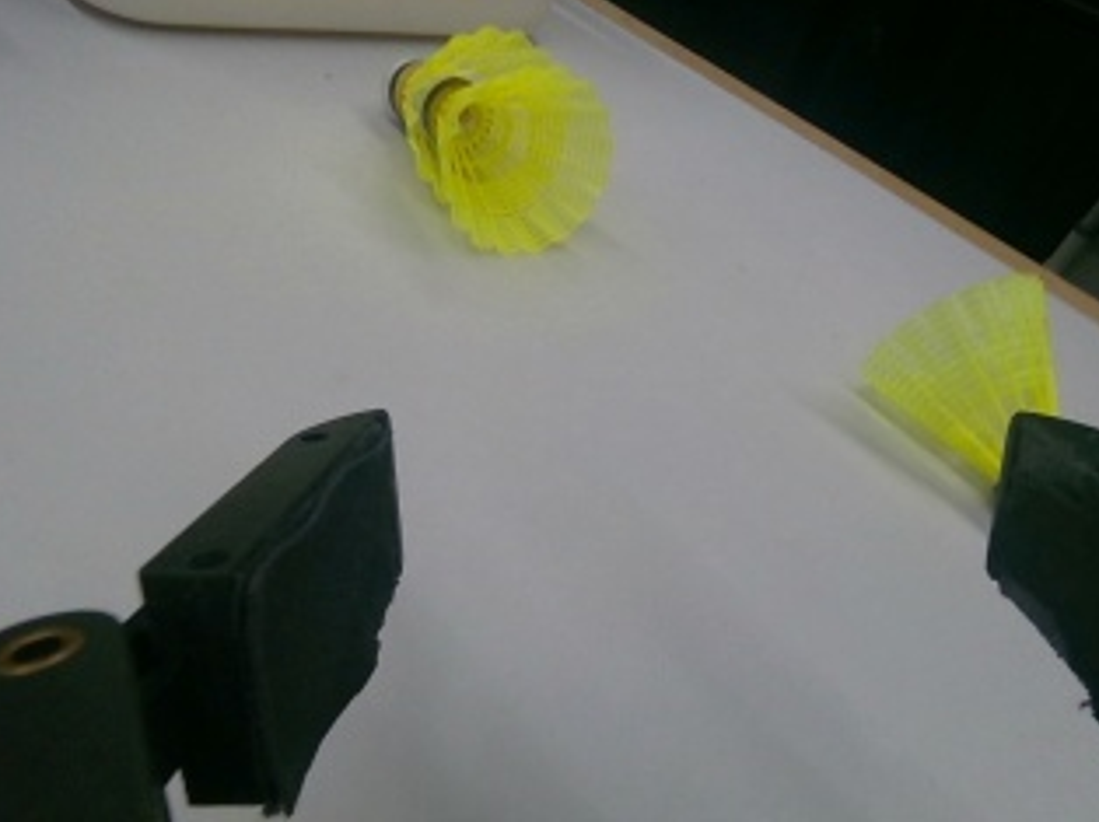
Measured across, the yellow shuttlecock at pixel 502,117 comes to 2.5 inches.
The camera sees the yellow shuttlecock at pixel 502,117 at a depth of 10.9 inches.
